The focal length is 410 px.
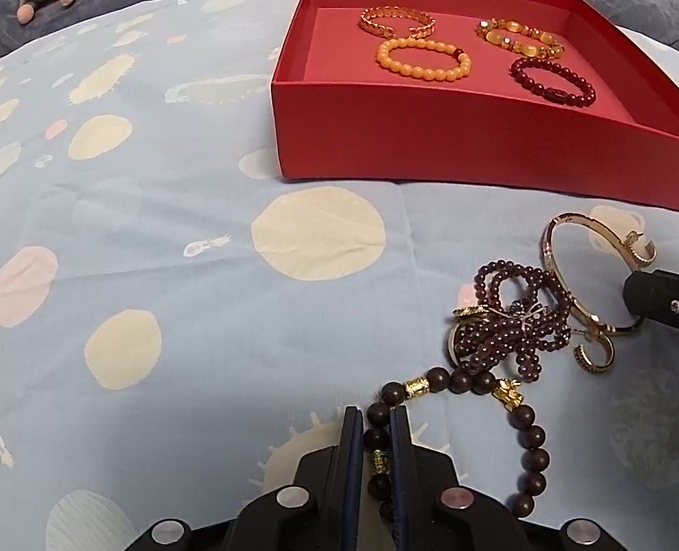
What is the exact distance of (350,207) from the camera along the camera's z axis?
0.175 m

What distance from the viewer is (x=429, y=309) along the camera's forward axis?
0.484 feet

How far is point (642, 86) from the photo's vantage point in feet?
0.702

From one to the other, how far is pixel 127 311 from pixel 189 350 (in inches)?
1.39

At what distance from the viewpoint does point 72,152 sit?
211 mm

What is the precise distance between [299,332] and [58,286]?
0.118 metres

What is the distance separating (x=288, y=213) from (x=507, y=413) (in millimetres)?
118

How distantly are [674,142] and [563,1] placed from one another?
9.59 inches

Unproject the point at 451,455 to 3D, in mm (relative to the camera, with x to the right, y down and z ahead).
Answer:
(35, 58, 118)

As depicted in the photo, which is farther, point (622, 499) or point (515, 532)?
point (622, 499)

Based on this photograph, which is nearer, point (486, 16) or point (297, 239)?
point (297, 239)

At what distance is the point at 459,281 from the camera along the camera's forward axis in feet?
0.506

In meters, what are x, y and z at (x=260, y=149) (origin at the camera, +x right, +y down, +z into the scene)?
(-0.041, -0.064, 0.199)

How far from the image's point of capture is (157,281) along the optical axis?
156 millimetres

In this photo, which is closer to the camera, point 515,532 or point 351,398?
point 515,532

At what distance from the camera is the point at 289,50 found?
17.4 centimetres

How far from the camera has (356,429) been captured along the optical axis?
0.351ft

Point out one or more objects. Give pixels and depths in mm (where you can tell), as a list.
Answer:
- light blue planet-print cloth (142, 253): 164 mm
- tangled purple bead string (514, 323)
- gold bangle (567, 253)
- dark wooden bead bracelet (531, 439)
- red box (441, 144): 163 mm
